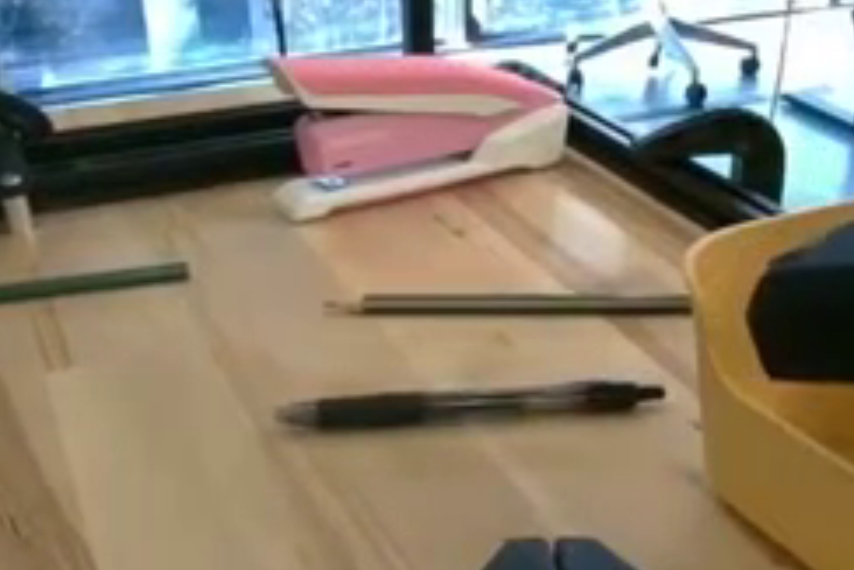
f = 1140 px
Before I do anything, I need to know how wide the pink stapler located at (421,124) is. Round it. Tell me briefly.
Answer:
The real-world width of the pink stapler located at (421,124) is close to 7 centimetres.
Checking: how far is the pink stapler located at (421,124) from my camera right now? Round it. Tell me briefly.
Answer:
The pink stapler located at (421,124) appears at a camera distance of 59 centimetres.
